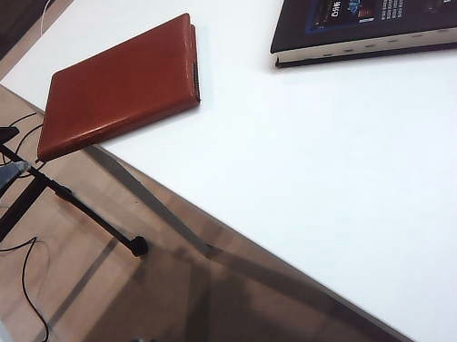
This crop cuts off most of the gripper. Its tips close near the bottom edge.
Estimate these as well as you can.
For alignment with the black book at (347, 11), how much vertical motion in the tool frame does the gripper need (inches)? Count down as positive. -0.5
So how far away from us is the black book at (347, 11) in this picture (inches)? 15.5
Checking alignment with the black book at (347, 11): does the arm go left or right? right
